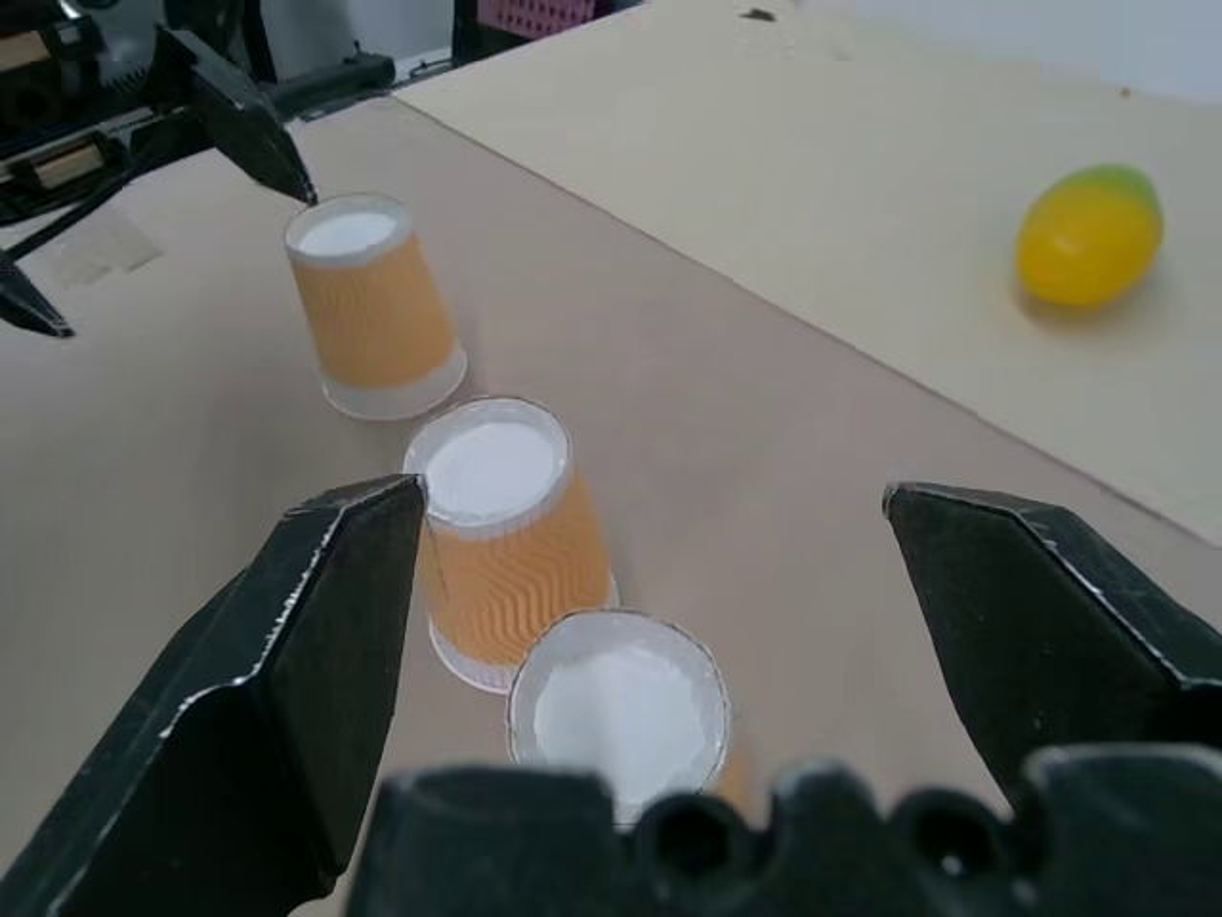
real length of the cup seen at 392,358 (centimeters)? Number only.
10.2
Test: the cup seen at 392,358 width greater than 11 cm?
No
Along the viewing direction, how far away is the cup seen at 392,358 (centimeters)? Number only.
33.9
